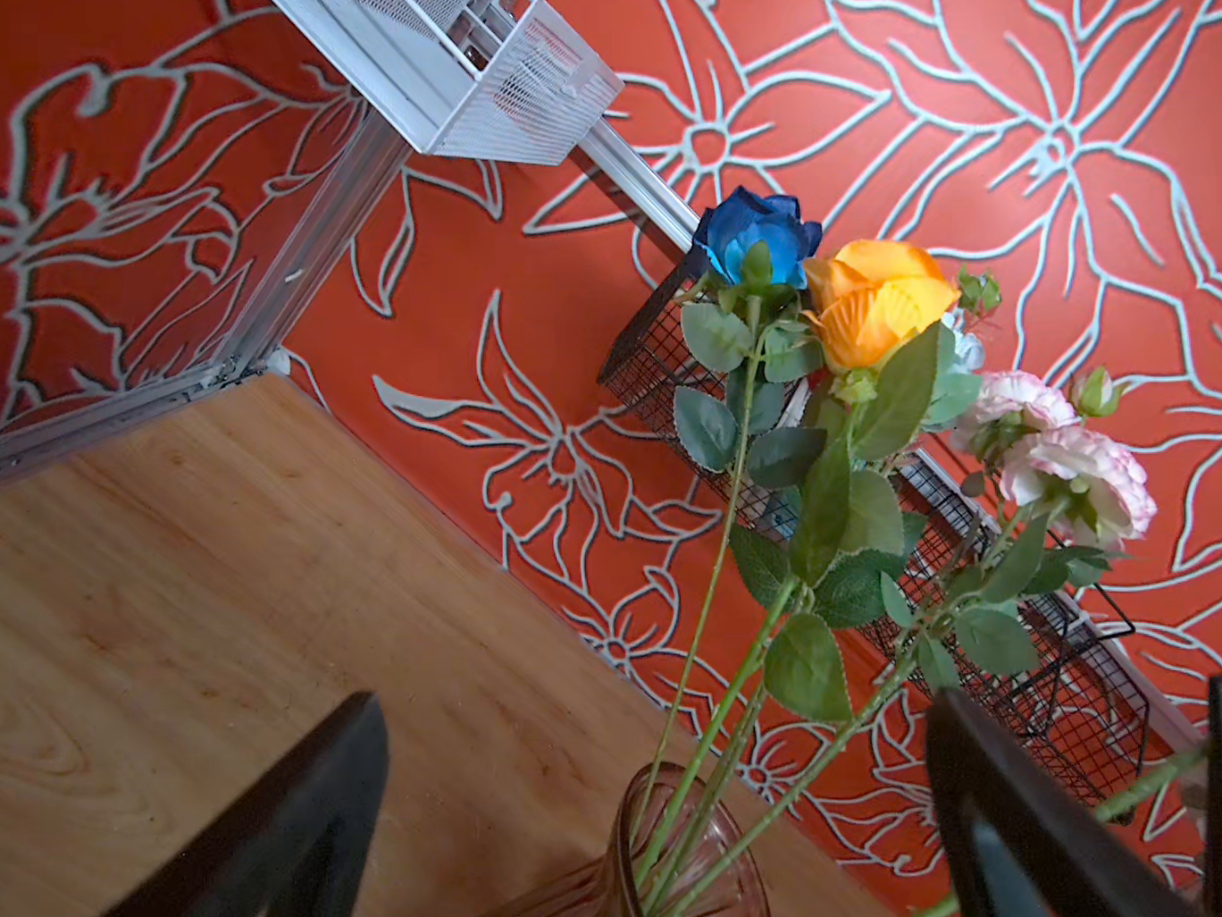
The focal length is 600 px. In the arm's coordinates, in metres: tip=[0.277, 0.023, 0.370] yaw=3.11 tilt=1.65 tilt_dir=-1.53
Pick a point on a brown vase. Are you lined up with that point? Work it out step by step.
Brown vase: pixel (587, 902)
Spot straight below the gripper: below the image
Error right in the image ≈ 0.137 m
Error up in the image ≈ 0.114 m
Image right, in the arm's axes = (cos(yaw), sin(yaw)) = (cos(3.11), sin(3.11)) = (-1.000, 0.032)
Image up, in the arm's axes = (-sin(yaw), cos(yaw)) = (-0.032, -1.000)
Move = error right × image right + error up × image up = 0.137 × (-1.000, 0.032) + 0.114 × (-0.032, -1.000) = (-0.141, -0.110) m
Target = tip + move = (0.277, 0.023) + (-0.141, -0.110) = (0.136, -0.087) m
Distance to move = √((-0.141)² + (-0.110)²) = 0.179 m
Lined up (within 0.02 m)? 0.179 ≥ 0.02, so no
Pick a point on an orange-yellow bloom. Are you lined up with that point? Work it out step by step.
Orange-yellow bloom: pixel (884, 291)
Spot straight below the gripper: below the image
Error right in the image ≈ 0.070 m
Error up in the image ≈ 0.199 m
Image right, in the arm's axes = (cos(yaw), sin(yaw)) = (cos(3.11), sin(3.11)) = (-1.000, 0.032)
Image up, in the arm's axes = (-sin(yaw), cos(yaw)) = (-0.032, -1.000)
Move = error right × image right + error up × image up = 0.070 × (-1.000, 0.032) + 0.199 × (-0.032, -1.000) = (-0.076, -0.197) m
Target = tip + move = (0.277, 0.023) + (-0.076, -0.197) = (0.201, -0.174) m
Distance to move = √((-0.076)² + (-0.197)²) = 0.211 m
Lined up (within 0.02 m)? 0.211 ≥ 0.02, so no
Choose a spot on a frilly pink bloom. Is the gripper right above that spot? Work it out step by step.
Frilly pink bloom: pixel (1075, 455)
Spot straight below the gripper: below the image
Error right in the image ≈ 0.239 m
Error up in the image ≈ 0.236 m
Image right, in the arm's axes = (cos(yaw), sin(yaw)) = (cos(3.11), sin(3.11)) = (-1.000, 0.032)
Image up, in the arm's axes = (-sin(yaw), cos(yaw)) = (-0.032, -1.000)
Move = error right × image right + error up × image up = 0.239 × (-1.000, 0.032) + 0.236 × (-0.032, -1.000) = (-0.247, -0.228) m
Target = tip + move = (0.277, 0.023) + (-0.247, -0.228) = (0.030, -0.205) m
Distance to move = √((-0.247)² + (-0.228)²) = 0.336 m
Lined up (within 0.02 m)? 0.336 ≥ 0.02, so no
